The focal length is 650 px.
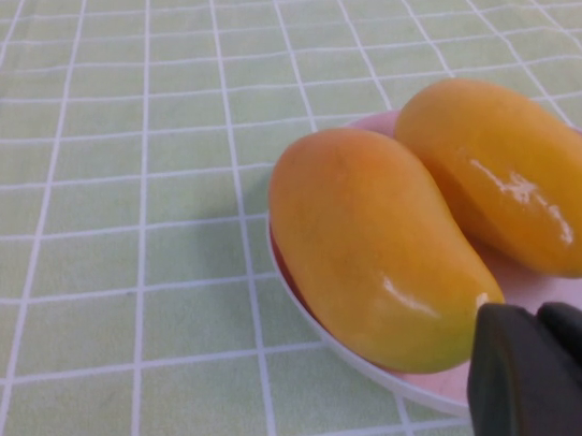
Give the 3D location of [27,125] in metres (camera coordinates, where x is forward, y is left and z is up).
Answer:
(0.372, 0.151, 0.053)

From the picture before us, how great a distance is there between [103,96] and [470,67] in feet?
0.76

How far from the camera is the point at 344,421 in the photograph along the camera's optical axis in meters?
0.23

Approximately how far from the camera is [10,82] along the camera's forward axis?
407 millimetres

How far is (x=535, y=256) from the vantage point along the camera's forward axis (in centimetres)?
24.7

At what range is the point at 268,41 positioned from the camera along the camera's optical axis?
446mm

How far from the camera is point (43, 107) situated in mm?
385

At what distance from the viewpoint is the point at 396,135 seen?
0.972 ft

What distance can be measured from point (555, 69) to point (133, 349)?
31.2 cm

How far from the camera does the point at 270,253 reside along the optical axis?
0.971 ft

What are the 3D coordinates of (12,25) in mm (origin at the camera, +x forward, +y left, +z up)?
(465, 200, 139)

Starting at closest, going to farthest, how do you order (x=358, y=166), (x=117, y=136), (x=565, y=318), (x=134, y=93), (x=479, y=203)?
(x=565, y=318) → (x=358, y=166) → (x=479, y=203) → (x=117, y=136) → (x=134, y=93)

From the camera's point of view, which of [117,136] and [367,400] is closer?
[367,400]

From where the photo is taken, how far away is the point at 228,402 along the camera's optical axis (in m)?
0.24

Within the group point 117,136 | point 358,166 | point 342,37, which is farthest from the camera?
point 342,37

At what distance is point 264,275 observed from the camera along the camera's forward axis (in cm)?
28.6

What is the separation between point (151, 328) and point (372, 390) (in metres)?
0.09

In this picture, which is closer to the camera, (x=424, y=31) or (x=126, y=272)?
(x=126, y=272)

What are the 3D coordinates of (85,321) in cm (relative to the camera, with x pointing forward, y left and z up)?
(26.8, 8.5, -4.3)

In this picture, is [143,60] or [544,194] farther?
[143,60]

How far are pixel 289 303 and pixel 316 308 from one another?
4.6 centimetres

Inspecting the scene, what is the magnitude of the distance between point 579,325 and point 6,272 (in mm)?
252

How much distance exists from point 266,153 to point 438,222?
0.495 ft
